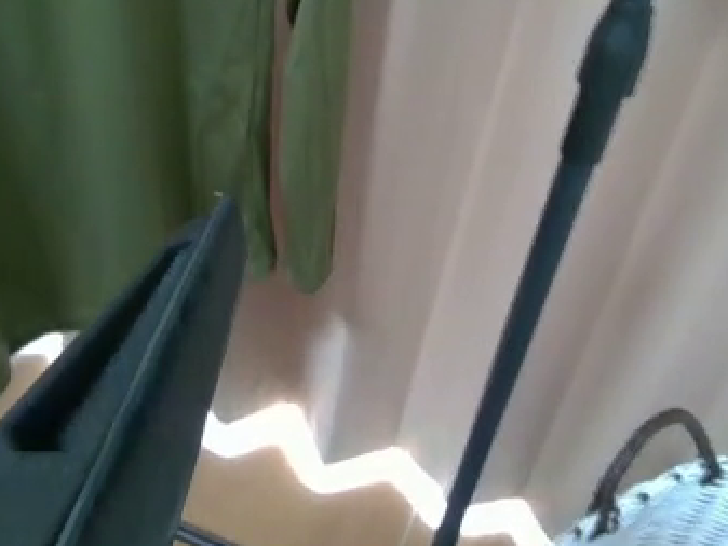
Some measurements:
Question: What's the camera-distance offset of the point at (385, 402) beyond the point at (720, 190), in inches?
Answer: ~12.1 inches.

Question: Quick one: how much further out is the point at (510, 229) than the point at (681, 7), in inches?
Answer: ~7.0 inches.

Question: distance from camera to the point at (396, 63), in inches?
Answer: ~25.5 inches.

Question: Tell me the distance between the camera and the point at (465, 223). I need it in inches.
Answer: ~28.9 inches.

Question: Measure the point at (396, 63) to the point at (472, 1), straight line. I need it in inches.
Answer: ~3.6 inches.

